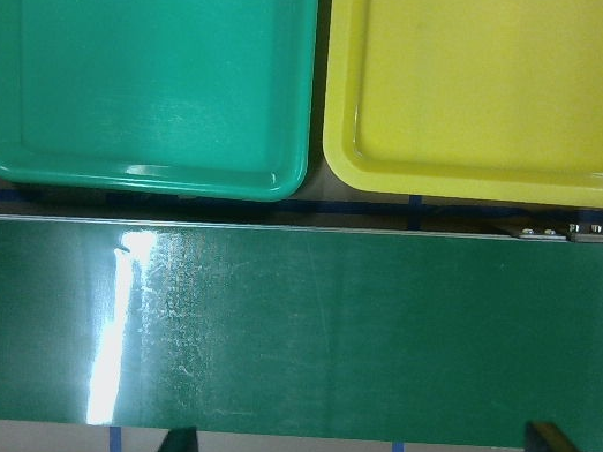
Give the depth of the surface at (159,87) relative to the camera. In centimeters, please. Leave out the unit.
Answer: 42.3
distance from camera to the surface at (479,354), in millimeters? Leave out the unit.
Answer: 365
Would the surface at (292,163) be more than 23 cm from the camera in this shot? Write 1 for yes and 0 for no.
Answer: 1
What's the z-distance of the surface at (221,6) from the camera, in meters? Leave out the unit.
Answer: 0.412
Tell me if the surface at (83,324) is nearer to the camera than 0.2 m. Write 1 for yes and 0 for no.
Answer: 0
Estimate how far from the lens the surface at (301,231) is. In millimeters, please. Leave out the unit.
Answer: 365
